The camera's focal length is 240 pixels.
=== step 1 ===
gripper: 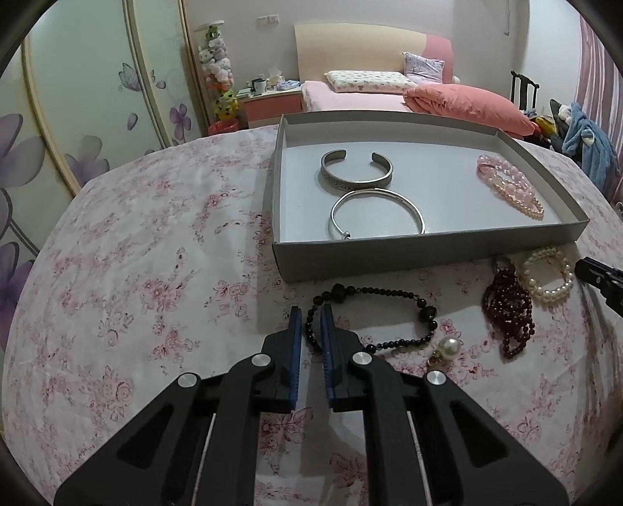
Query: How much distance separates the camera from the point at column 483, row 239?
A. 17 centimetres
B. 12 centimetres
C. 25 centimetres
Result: B
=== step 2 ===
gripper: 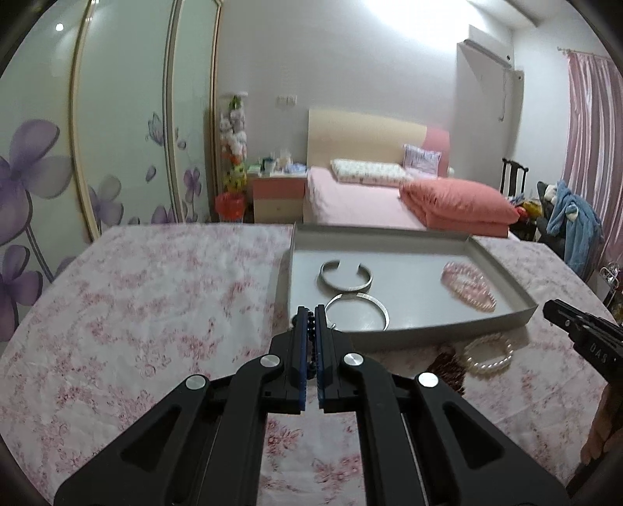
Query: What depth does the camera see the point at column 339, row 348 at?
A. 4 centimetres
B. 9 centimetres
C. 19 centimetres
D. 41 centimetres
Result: B
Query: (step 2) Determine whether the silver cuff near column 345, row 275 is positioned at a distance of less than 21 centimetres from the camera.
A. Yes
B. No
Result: B
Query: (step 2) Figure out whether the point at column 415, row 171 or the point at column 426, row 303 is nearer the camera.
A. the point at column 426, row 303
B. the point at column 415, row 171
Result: A
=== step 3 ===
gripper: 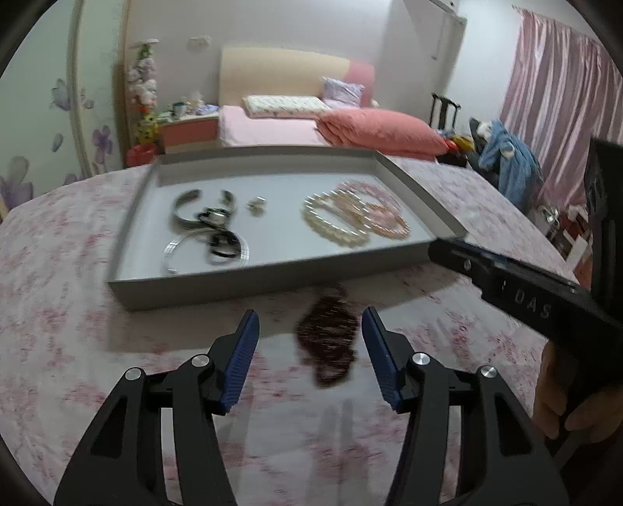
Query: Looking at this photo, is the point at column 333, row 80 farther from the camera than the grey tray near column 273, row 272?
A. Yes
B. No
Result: A
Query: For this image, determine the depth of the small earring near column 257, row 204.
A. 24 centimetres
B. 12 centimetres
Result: A
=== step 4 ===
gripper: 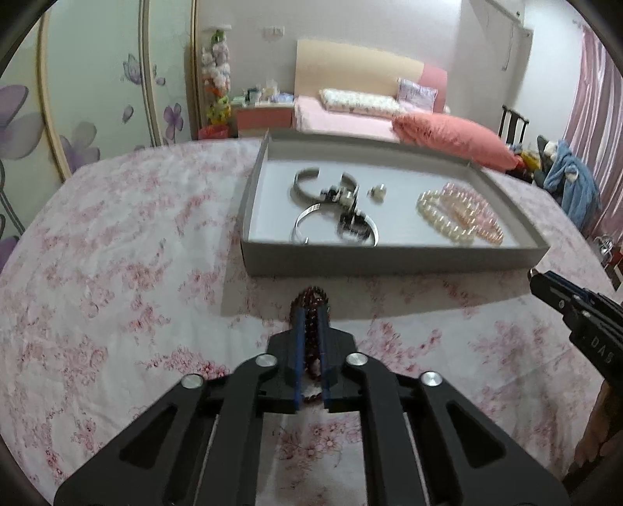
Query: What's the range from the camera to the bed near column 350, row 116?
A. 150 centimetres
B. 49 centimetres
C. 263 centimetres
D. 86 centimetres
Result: A
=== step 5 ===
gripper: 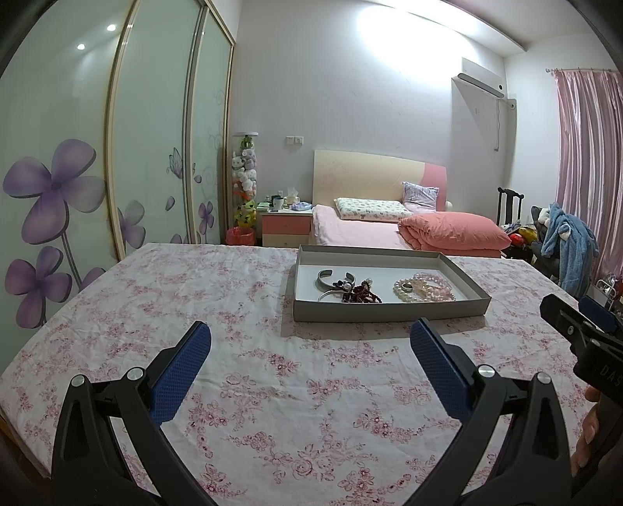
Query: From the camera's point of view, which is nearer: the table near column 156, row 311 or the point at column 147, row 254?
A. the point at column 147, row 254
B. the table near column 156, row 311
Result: B
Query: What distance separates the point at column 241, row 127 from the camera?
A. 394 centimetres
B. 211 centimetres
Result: B
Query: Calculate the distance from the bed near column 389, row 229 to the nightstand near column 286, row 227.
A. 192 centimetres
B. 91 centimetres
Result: B
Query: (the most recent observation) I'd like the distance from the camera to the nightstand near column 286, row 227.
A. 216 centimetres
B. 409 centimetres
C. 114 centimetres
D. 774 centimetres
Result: A
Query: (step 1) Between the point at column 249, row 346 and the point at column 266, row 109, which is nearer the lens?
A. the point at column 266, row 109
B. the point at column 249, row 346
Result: B
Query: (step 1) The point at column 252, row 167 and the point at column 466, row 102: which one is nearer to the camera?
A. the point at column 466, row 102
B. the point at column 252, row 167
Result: B
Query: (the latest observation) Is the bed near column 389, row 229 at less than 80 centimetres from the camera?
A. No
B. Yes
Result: A
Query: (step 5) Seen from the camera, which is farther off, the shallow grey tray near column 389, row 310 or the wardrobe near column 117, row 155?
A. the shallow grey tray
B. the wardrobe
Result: B
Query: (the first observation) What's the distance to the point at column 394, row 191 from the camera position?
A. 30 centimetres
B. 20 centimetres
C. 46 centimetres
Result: B
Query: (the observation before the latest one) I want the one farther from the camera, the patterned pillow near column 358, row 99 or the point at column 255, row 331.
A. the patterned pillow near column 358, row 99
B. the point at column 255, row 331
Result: A
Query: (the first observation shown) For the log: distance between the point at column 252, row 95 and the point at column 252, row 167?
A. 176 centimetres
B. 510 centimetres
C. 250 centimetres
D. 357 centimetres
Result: A
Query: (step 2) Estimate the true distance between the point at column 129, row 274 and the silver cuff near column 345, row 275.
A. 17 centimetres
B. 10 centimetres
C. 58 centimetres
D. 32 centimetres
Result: D
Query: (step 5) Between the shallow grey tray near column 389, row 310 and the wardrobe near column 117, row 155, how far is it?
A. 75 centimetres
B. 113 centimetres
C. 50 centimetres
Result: B
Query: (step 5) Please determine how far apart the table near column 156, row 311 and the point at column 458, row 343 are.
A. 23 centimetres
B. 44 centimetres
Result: B
